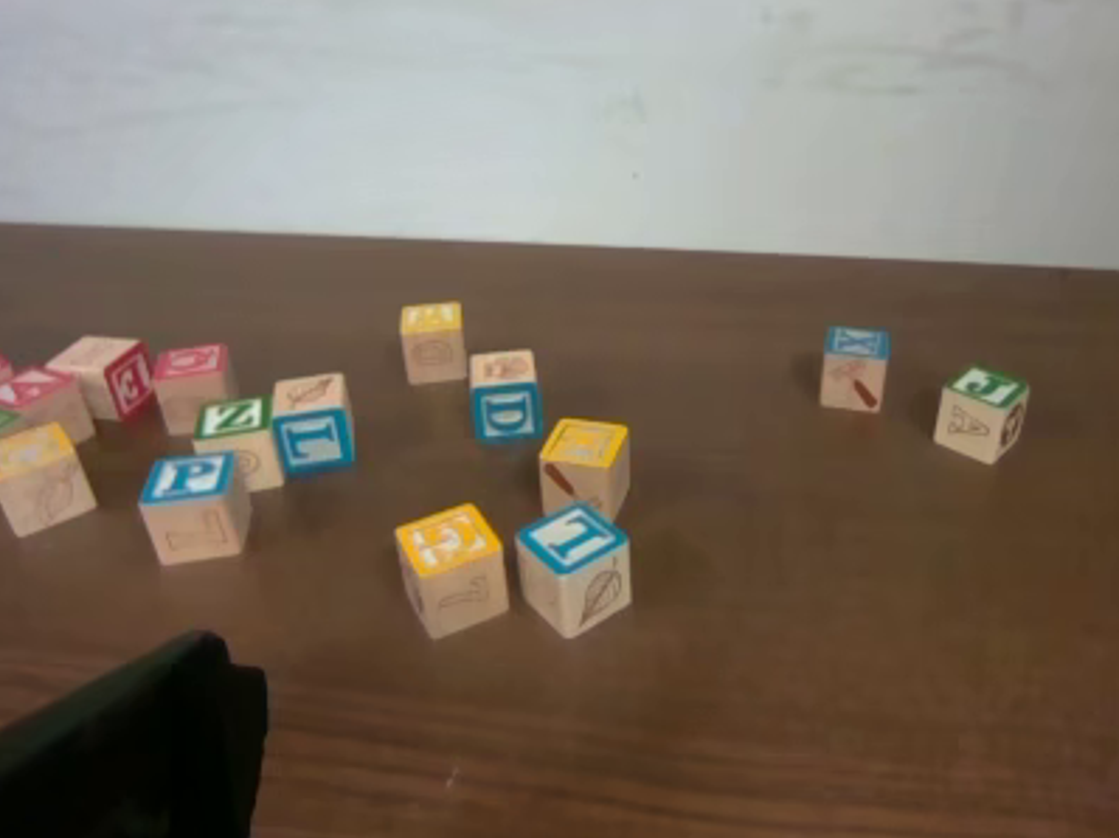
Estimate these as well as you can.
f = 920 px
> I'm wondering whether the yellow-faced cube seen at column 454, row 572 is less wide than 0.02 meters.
Nope
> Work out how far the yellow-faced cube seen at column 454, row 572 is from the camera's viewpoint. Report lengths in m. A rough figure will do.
0.32
